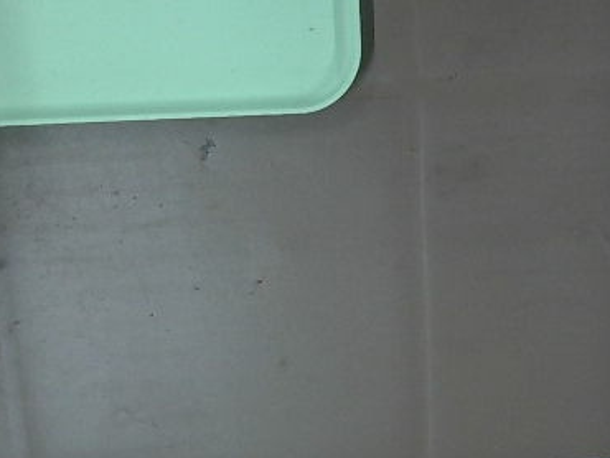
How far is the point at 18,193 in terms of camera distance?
1.496 feet

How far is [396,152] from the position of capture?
43.4cm

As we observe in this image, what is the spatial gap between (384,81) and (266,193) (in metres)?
0.093

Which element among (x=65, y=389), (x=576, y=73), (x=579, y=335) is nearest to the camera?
(x=576, y=73)

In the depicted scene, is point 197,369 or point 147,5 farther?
point 197,369

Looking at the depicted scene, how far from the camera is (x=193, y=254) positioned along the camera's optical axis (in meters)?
0.456

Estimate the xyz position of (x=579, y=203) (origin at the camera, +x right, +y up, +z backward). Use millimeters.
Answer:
(159, 15, -431)

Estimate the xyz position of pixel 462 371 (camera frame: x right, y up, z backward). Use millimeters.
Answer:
(95, -87, -458)

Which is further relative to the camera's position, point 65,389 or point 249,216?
point 65,389

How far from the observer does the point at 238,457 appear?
1.576 feet

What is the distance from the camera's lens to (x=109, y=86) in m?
0.439

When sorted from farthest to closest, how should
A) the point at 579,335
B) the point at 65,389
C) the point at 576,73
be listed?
the point at 65,389 > the point at 579,335 > the point at 576,73

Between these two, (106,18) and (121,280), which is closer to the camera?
(106,18)

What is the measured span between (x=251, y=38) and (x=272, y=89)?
0.098 feet

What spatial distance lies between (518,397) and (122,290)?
246 millimetres

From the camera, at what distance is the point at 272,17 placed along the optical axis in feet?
1.392

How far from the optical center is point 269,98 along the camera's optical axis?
433mm

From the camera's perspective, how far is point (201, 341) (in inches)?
18.36

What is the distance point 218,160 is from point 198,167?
12 millimetres

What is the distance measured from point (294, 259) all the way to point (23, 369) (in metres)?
0.176

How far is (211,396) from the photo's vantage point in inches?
18.63

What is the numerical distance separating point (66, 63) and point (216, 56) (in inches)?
3.24

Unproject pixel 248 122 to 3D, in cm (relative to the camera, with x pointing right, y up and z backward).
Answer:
(-3.2, 6.0, -43.7)
